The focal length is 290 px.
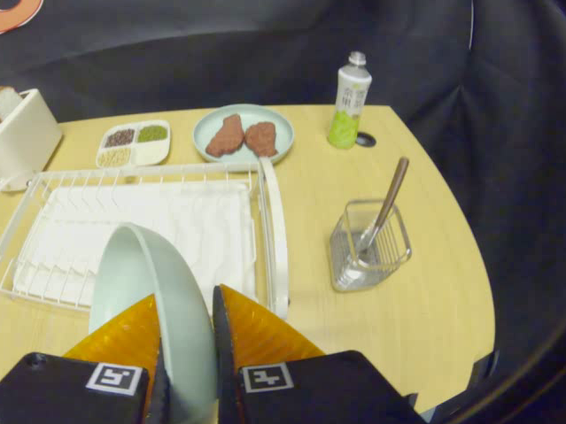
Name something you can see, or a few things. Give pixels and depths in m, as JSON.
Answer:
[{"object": "basket", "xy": [368, 257], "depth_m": 0.360}, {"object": "dish rack", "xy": [200, 233], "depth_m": 0.395}, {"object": "plate", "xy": [182, 324], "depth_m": 0.097}]

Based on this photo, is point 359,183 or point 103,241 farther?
point 359,183

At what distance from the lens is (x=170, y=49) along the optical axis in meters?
0.56

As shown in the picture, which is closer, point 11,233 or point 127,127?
point 11,233

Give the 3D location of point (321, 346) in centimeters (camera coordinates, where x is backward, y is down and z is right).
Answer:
(-31.2, 18.8, 6.1)

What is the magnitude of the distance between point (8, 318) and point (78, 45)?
736 mm

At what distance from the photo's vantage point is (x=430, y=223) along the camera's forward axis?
45.8 centimetres

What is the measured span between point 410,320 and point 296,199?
28.9cm

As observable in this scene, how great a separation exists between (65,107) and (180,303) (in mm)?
853

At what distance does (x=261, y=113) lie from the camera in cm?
60.7

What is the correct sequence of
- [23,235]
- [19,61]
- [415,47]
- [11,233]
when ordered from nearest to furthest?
[11,233] < [23,235] < [19,61] < [415,47]

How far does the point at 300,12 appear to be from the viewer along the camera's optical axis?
21.38 inches

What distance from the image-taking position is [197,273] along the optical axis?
0.36 m

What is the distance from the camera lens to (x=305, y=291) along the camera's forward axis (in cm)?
36.2

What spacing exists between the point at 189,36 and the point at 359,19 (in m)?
0.46

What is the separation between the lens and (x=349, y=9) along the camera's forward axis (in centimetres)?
54.7

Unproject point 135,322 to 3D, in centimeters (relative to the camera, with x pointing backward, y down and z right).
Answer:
(-10.1, 5.7, -5.7)

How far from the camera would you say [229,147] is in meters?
0.52
